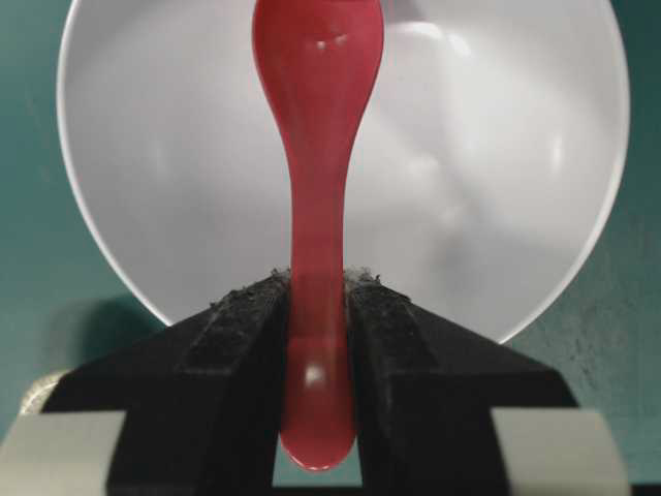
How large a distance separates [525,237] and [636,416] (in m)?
0.12

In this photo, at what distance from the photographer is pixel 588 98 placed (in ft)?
0.58

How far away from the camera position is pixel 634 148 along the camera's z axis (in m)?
0.24

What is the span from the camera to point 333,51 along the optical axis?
0.532 feet

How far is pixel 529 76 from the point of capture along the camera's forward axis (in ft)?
0.65

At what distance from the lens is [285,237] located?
0.24 meters

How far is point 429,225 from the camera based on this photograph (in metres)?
0.23

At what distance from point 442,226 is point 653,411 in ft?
0.41

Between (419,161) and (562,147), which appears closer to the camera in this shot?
(562,147)

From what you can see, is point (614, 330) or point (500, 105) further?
point (614, 330)

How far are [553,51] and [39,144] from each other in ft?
0.64

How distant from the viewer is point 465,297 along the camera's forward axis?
8.40 inches

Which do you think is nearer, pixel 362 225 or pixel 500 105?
pixel 500 105

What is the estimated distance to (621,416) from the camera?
27.7 centimetres

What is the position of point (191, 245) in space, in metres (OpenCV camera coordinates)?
(-0.044, -0.004, 0.221)

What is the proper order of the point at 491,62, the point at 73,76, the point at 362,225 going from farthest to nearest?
1. the point at 362,225
2. the point at 491,62
3. the point at 73,76

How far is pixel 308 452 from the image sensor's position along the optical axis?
0.469 feet

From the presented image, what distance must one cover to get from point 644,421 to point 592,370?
32mm

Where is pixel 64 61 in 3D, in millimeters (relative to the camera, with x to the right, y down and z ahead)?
(-70, -53, 180)

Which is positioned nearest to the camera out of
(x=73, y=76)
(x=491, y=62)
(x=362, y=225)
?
(x=73, y=76)

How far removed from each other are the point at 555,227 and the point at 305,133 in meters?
0.08

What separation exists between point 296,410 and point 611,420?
0.611 feet

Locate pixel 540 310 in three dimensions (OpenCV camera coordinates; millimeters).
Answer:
(61, 15, 190)
